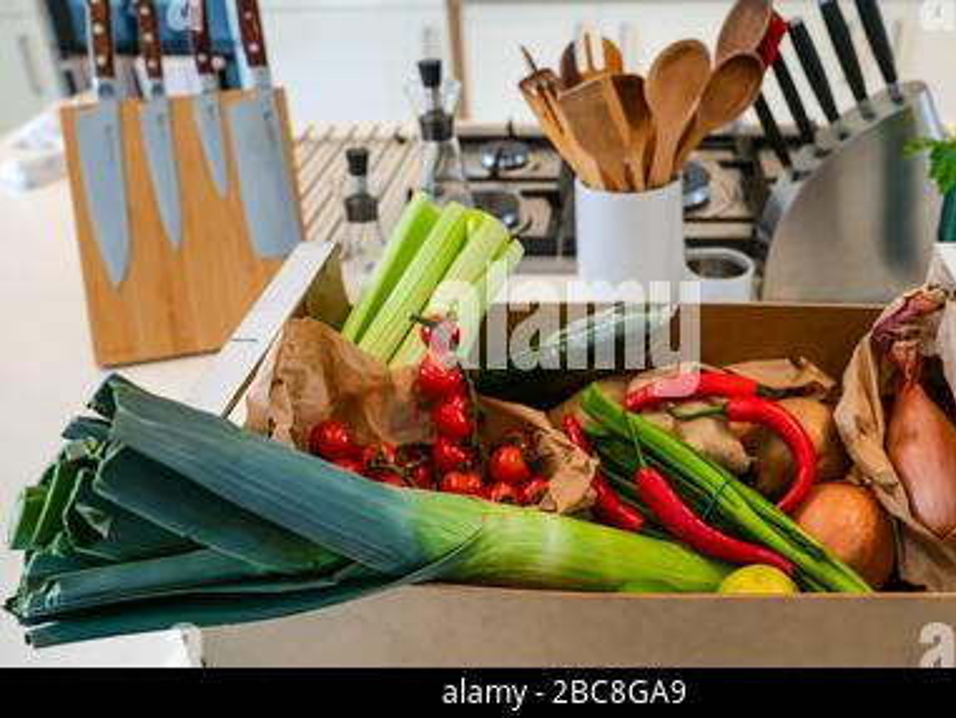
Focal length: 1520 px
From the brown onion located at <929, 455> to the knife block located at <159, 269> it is 66 centimetres.
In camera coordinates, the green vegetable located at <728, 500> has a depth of 88 centimetres.
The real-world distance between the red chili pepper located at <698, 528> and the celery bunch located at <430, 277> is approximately 26 centimetres.
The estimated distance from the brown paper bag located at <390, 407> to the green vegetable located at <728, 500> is 21 centimetres.
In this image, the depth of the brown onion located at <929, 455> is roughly 88 centimetres.
